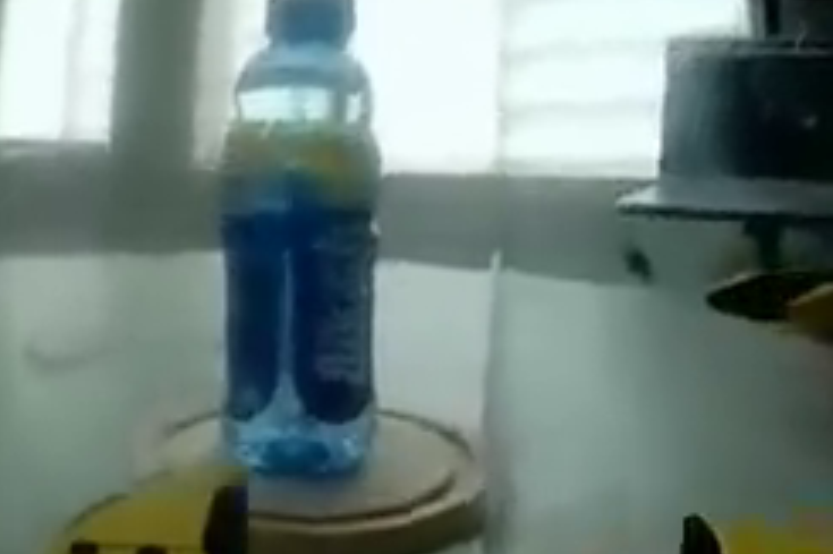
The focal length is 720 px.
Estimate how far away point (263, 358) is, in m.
0.281
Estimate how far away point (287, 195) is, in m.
0.280
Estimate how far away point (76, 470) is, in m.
0.293
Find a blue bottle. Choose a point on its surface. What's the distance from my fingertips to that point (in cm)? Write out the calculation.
Where the fingertips would meet: at (468, 463), depth ≈ 12.4 cm
Blue bottle: at (304, 164), depth ≈ 28.1 cm
Ahead = object depth - fingertip depth = 28.1 - 12.4 = 15.7 cm
Right of the fingertips ≈ -6.9 cm
Down from the fingertips ≈ -5.9 cm
Total distance = sqrt(ahead^2 + right^2 + down^2) = sqrt(15.7^2 + (-6.9)^2 + (-5.9)^2) = 18.1 cm
